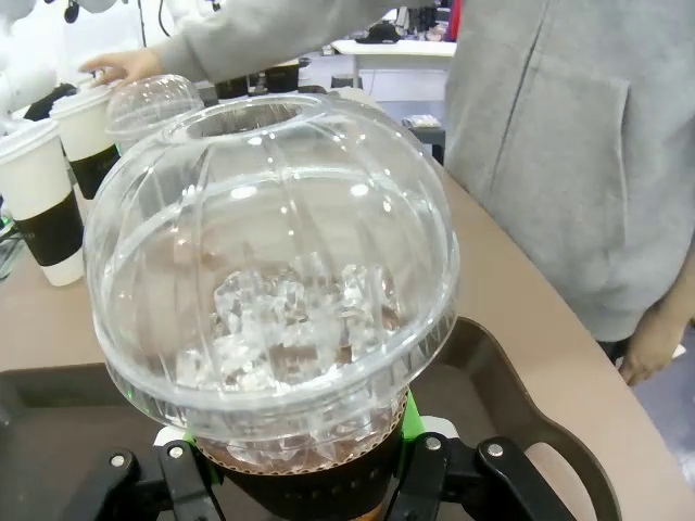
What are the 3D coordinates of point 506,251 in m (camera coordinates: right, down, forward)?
(0.155, -0.018, 0.365)

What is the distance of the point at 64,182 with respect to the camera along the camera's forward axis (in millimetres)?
310

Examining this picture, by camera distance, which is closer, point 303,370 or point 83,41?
point 303,370

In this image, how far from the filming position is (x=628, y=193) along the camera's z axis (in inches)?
11.08

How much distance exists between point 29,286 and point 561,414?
0.525 meters

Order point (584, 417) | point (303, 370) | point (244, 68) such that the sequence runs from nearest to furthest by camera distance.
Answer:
point (303, 370) → point (584, 417) → point (244, 68)

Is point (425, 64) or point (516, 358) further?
point (425, 64)

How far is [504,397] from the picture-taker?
0.218m

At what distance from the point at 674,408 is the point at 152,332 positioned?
1.681 meters

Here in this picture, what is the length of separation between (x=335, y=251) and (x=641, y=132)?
12.88 inches

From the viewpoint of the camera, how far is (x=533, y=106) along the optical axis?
13.36 inches

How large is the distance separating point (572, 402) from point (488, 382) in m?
0.067

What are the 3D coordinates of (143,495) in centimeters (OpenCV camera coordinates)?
(-5.3, 5.8, 8.0)

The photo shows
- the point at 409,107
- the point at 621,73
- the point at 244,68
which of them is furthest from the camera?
the point at 409,107

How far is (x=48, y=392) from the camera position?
0.220 m

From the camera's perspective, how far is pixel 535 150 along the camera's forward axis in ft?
1.157

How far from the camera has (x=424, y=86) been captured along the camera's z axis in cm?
446.0

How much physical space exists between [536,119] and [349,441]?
367 mm

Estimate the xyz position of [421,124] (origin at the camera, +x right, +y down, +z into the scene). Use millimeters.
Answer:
(423, -835, 2132)

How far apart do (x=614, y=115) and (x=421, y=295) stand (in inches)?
12.15

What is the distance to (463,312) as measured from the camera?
301 mm

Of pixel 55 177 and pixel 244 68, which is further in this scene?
pixel 244 68

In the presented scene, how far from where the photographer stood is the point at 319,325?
7.5 centimetres
